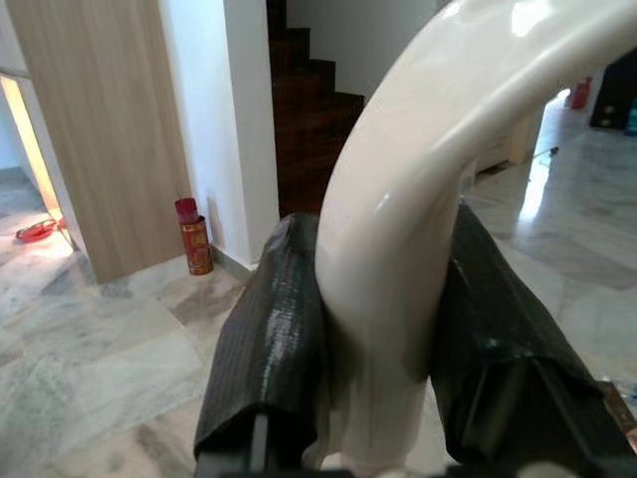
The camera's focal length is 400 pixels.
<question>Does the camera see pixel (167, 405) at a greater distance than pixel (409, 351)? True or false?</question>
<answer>True.</answer>
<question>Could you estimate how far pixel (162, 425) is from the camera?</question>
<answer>99.4 cm.</answer>
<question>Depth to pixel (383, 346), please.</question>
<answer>6.5 cm.</answer>
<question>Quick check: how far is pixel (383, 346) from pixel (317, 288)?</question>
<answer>1.4 cm.</answer>
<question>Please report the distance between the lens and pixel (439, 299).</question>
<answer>6.5 cm.</answer>
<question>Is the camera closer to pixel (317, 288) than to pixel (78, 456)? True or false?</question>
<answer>True.</answer>
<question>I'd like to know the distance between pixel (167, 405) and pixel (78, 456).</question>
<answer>21.2 cm.</answer>
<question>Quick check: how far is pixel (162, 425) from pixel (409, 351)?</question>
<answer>111.1 cm.</answer>
